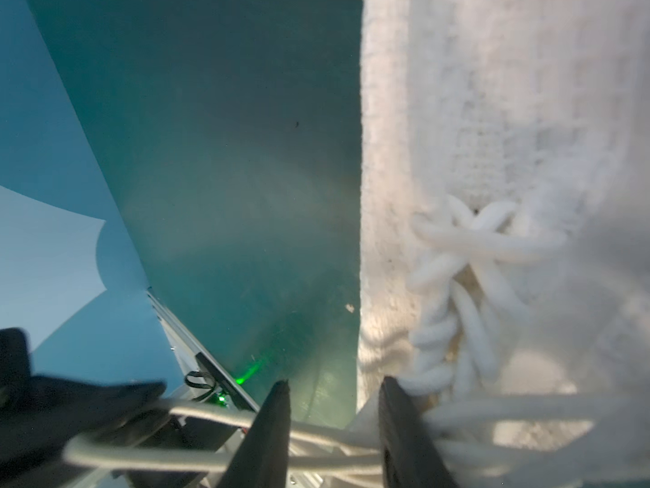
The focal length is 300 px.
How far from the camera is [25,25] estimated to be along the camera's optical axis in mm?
386

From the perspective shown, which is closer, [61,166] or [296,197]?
[296,197]

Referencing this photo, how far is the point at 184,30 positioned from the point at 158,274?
0.41m

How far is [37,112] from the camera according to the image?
0.43 m

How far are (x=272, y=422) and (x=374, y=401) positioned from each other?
34 millimetres

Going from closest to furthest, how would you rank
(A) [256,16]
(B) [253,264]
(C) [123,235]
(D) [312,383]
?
(A) [256,16] → (B) [253,264] → (D) [312,383] → (C) [123,235]

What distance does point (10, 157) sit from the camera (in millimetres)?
431

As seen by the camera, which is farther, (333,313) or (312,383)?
(312,383)

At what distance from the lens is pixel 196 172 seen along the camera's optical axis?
0.24 metres

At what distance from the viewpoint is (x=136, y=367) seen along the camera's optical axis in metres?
0.68

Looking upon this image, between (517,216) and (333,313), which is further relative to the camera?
(333,313)

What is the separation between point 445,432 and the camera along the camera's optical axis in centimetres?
7.7

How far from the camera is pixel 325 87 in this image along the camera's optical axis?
12.0 centimetres

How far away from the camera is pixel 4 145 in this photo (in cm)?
42.3

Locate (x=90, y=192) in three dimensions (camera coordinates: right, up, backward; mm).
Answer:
(-387, 81, -509)

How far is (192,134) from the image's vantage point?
0.710 ft

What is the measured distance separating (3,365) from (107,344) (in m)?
0.59

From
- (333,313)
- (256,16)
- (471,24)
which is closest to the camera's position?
(471,24)

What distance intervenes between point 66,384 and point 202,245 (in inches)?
7.67

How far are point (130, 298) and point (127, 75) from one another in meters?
0.49

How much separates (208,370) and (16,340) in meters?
0.40

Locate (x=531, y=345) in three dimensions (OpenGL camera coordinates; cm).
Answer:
(4.8, -2.2, -7.1)

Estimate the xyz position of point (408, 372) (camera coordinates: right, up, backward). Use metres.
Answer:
(0.023, -0.032, -0.084)
